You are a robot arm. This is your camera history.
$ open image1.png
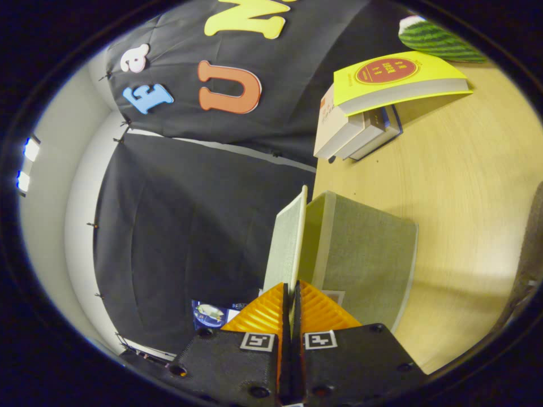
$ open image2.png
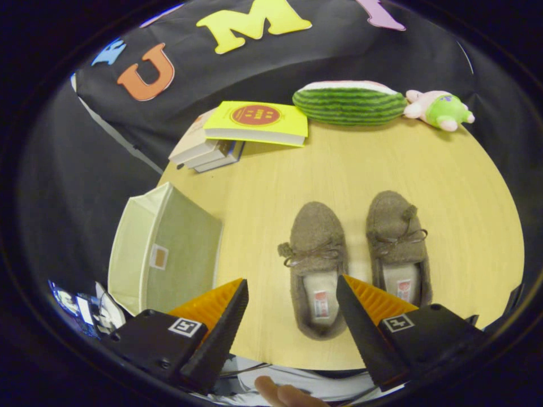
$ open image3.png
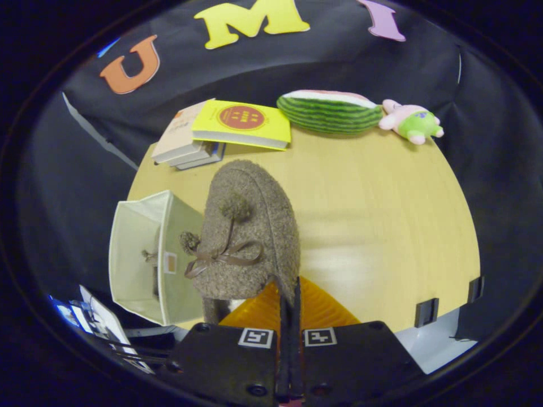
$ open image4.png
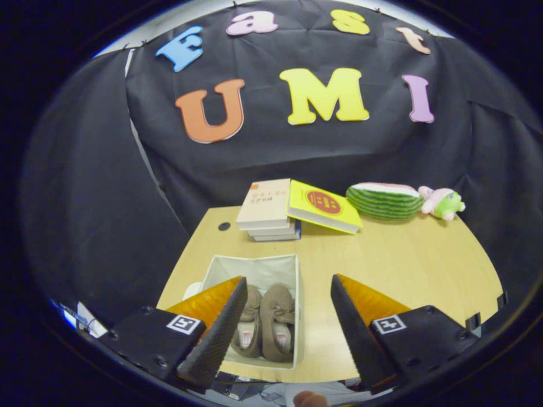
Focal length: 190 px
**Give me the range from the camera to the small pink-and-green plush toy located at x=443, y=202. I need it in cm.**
47.8

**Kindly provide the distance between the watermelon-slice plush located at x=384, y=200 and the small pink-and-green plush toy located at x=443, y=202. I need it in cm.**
27.6

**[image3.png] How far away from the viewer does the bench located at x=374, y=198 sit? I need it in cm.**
38.6

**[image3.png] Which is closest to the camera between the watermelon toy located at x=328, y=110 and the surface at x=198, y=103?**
watermelon toy located at x=328, y=110

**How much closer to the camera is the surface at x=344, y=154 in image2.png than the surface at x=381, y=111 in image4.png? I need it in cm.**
22.8

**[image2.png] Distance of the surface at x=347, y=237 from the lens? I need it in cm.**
29.6

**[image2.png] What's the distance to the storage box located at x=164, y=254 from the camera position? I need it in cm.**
25.2

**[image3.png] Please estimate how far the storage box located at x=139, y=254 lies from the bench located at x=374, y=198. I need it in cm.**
61.3

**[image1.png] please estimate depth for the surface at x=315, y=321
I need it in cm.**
7.8

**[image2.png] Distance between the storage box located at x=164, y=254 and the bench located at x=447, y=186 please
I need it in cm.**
53.8

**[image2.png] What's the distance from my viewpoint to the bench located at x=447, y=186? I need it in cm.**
24.3

